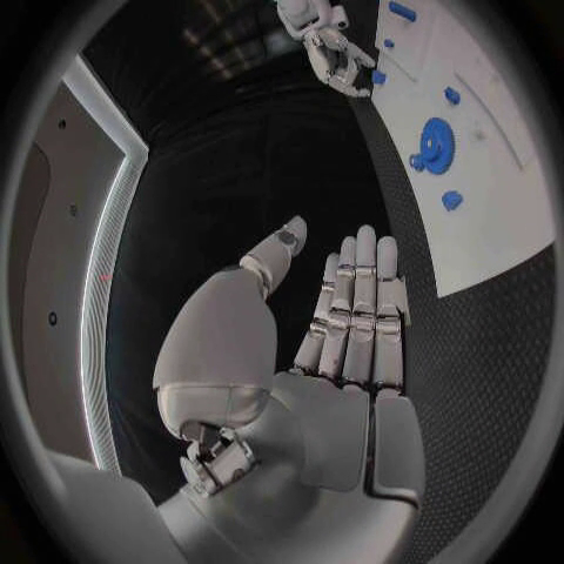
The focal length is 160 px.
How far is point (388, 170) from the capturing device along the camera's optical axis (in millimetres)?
281

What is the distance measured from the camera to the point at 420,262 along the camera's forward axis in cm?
21.6

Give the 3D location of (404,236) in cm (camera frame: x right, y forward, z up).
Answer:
(23.4, 25.7, 7.2)

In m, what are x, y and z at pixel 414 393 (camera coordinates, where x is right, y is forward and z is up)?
(0.227, 0.201, -0.155)

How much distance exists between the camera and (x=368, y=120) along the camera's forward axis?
1.013 ft

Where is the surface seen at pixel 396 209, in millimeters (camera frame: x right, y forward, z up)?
(235, 277, 124)

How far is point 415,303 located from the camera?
228 mm

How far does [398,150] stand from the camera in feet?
0.703

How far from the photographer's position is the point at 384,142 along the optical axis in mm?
265

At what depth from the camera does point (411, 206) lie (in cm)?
22.5

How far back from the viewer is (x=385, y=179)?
11.72 inches

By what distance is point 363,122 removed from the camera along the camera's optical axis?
0.339 metres
